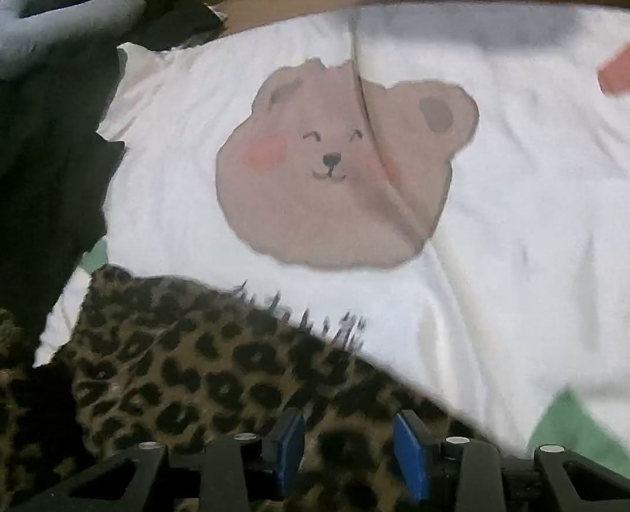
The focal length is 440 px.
Compute the depth of the point at (427,192) in camera coordinates. Use cm.
26.3 cm
Is it more than 40 cm from the camera to the point at (624,225)? Answer yes or no.
No
Estimate the camera's range to the point at (37,308). Use cm.
37.6 cm
Distance from the point at (353,297) to the point at (499,214)? Use cm.
9.8 cm
how far is it the point at (128,161) to the point at (200,10)
Use cm.
33.2 cm
Find the distance between the point at (200,10) and the camera. Use cm.
59.5 cm
